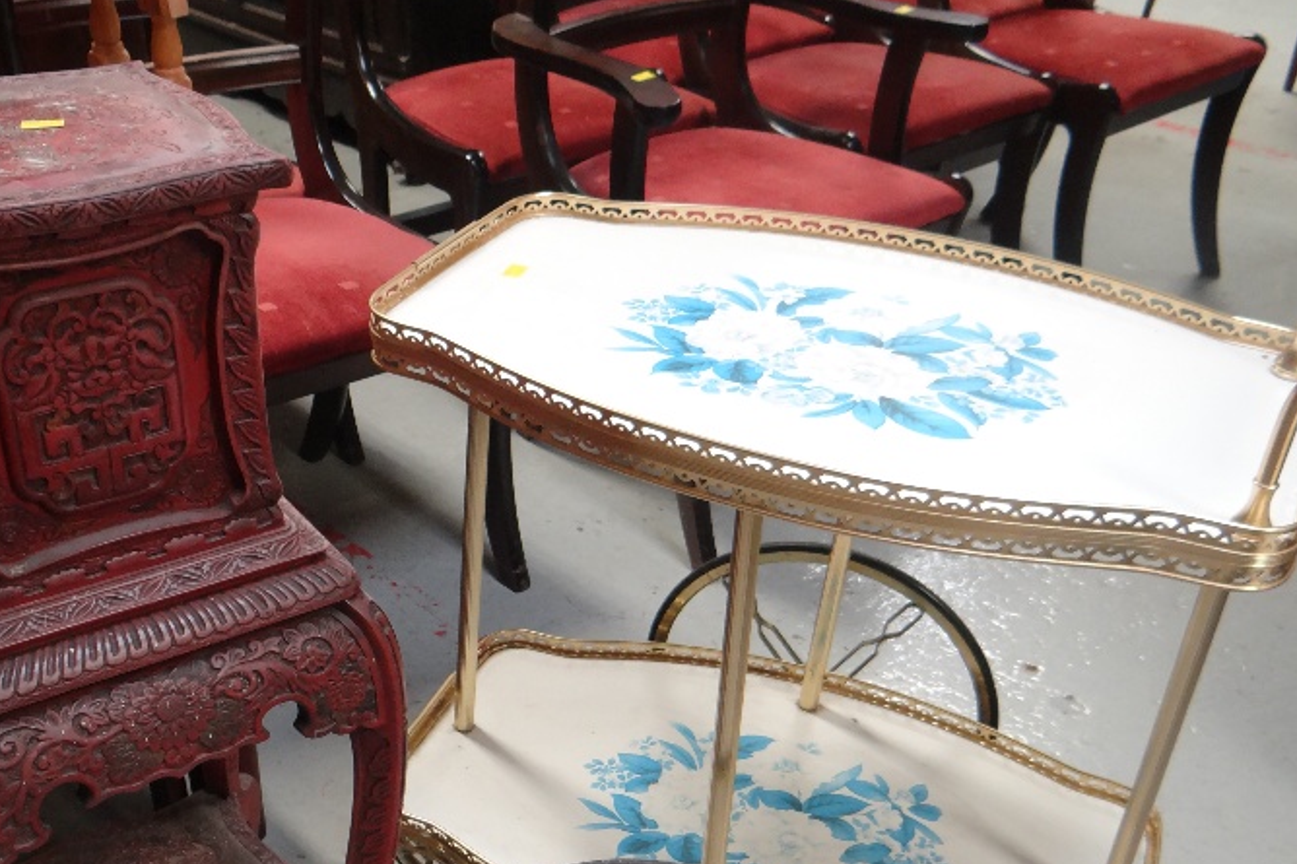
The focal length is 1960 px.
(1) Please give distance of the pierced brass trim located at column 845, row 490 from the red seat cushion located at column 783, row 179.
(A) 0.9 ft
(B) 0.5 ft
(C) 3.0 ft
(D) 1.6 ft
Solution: C
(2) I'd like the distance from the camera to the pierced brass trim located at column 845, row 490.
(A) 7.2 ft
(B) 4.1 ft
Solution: B
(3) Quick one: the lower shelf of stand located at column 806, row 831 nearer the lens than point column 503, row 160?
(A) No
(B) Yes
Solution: B
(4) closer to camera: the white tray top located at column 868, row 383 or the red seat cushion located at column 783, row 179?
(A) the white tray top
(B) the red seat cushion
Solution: A
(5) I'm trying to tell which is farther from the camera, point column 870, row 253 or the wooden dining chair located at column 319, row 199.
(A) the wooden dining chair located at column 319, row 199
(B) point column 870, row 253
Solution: A
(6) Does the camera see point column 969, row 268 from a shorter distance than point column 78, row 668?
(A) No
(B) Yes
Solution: A
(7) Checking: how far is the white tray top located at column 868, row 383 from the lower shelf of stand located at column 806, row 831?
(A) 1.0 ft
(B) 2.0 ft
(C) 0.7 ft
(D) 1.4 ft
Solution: D
